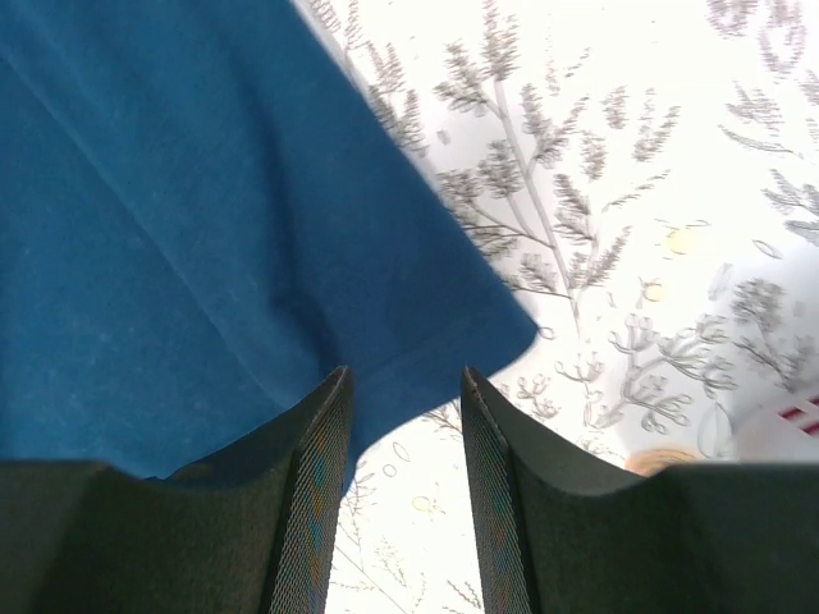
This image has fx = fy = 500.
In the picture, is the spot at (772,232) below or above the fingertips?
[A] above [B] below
[A]
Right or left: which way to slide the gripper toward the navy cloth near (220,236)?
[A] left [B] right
[A]
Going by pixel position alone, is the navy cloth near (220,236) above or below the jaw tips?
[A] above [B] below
[A]
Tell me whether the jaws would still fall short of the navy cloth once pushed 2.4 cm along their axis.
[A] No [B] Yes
[B]
